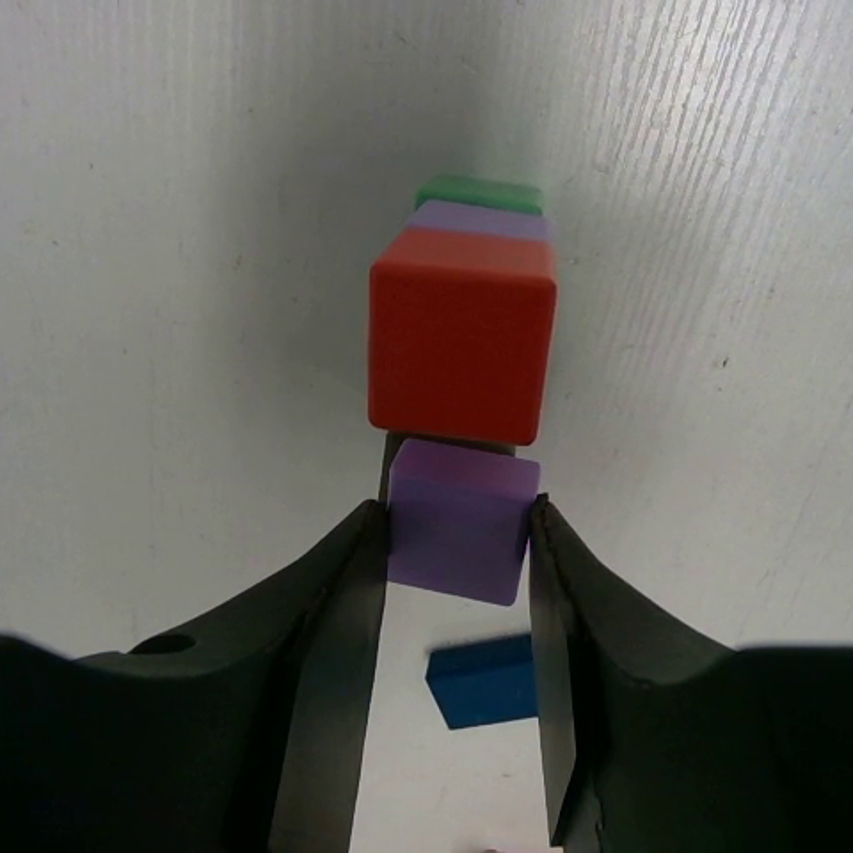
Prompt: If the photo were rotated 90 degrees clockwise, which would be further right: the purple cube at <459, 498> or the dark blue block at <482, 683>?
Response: the purple cube

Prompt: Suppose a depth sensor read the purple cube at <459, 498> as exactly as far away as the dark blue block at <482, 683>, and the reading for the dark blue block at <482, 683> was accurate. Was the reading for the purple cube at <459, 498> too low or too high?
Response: too high

